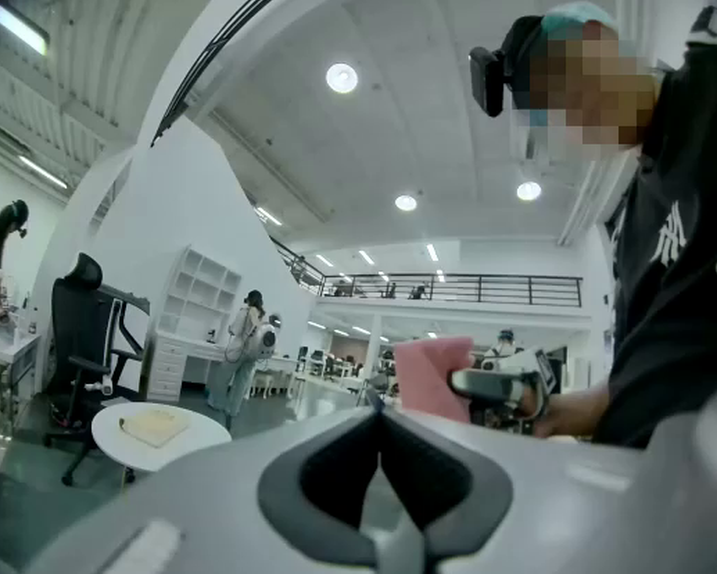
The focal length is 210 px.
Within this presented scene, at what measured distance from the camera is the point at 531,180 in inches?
160.77

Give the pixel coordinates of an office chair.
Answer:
[76, 344]

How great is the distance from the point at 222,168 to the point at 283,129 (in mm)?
2986

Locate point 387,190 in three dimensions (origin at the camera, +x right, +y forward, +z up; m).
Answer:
(0.870, 6.198, 3.013)

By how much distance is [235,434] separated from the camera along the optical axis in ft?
5.794

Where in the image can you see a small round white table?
(196, 436)

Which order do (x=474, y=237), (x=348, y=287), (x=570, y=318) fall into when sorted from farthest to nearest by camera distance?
1. (x=348, y=287)
2. (x=474, y=237)
3. (x=570, y=318)

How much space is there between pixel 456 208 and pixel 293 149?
5.272 metres

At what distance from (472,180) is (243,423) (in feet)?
23.408

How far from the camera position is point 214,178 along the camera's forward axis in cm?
292.7

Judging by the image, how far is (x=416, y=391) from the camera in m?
0.194

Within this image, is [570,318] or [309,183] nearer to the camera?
[570,318]

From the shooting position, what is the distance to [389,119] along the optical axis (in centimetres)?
428.4

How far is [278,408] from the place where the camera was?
308.3 cm

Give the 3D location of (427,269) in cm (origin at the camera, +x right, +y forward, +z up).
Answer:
(292.9, 856.1, 76.2)

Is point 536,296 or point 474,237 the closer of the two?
point 536,296

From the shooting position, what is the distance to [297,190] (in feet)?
22.825

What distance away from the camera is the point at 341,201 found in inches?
277.91

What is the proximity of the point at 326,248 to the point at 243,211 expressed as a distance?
4860 millimetres
